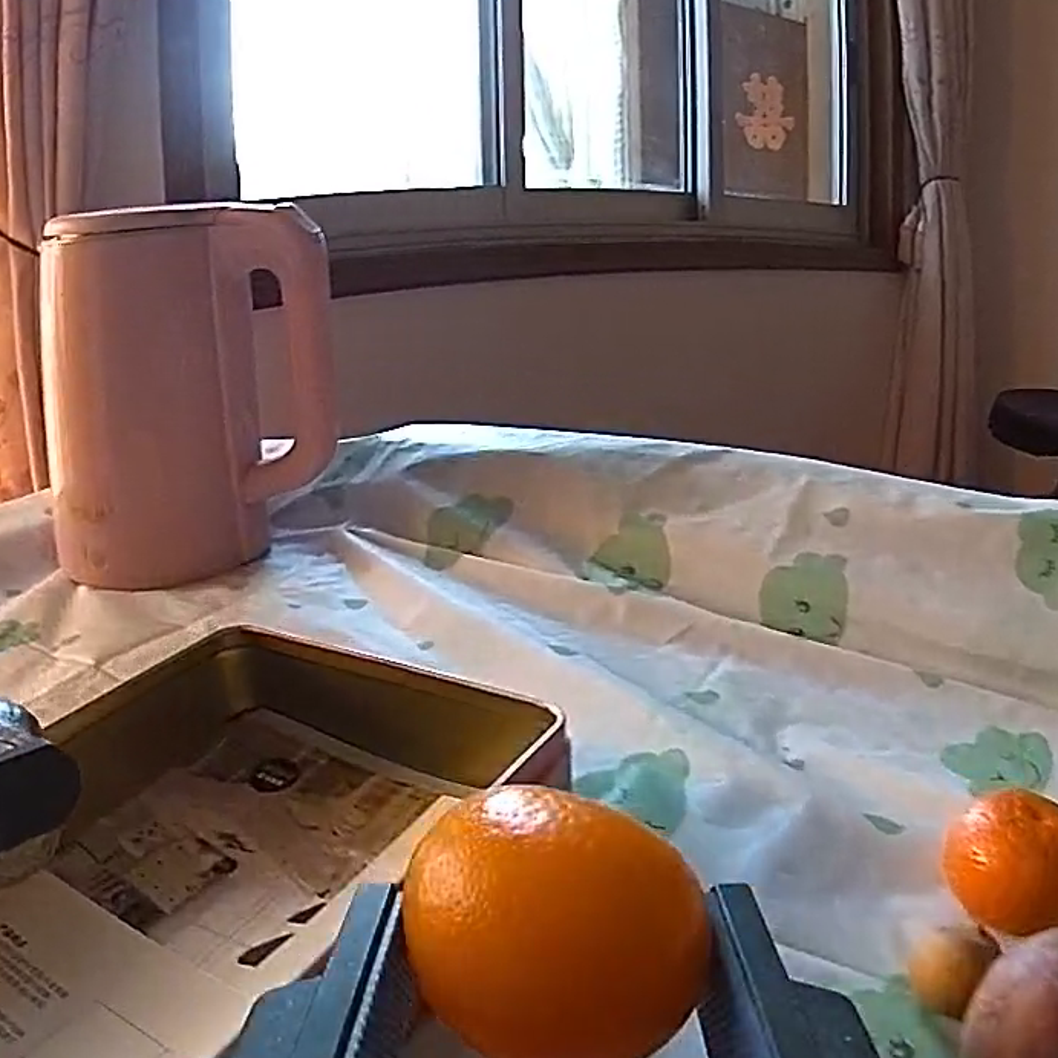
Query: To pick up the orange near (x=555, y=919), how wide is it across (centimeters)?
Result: 3.7
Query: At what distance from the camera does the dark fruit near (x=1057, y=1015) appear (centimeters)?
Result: 17.0
